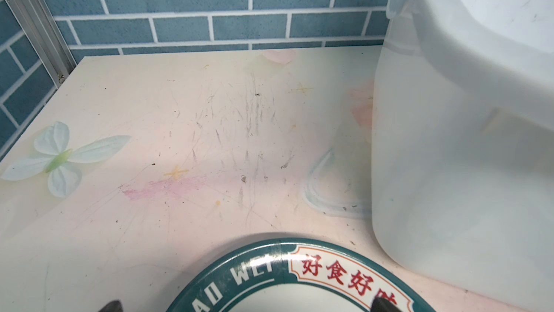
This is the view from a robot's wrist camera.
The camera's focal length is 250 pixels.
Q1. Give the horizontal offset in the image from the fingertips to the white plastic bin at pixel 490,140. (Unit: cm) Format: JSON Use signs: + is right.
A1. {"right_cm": 8.7}

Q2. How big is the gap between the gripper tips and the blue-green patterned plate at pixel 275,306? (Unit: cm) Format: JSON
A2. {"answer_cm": 7.4}

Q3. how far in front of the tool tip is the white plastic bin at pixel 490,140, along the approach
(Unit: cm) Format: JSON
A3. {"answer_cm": 1.9}

